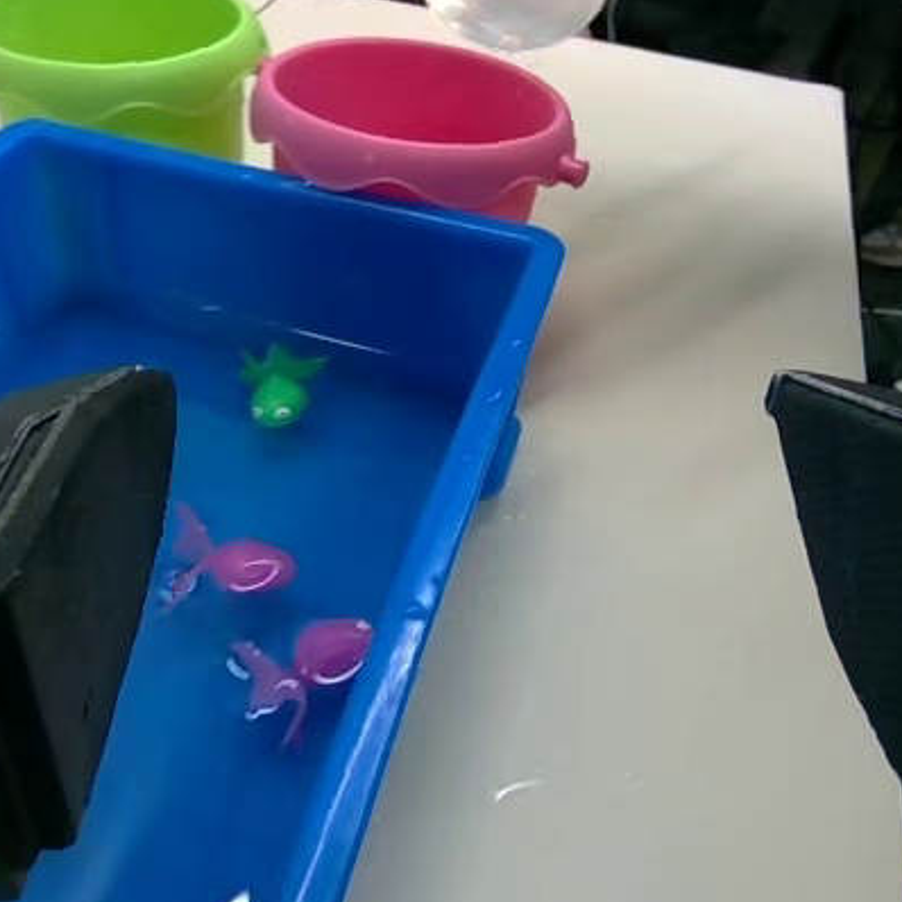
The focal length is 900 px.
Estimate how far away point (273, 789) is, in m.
0.21
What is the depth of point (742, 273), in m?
0.42
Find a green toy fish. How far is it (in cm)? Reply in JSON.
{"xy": [277, 402], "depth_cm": 30.0}
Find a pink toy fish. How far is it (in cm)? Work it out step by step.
Position in the image: (248, 565)
Opposite edges: (180, 558), (292, 573)
Size in the image = √((292 - 180)² + (573 - 558)²) = 113 px
Physical size ≈ 3.4 cm
Distance from the camera = focal length · physical size / size in the image = 900 · 3.4 / 113 = 27.1 cm
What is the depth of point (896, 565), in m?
0.08
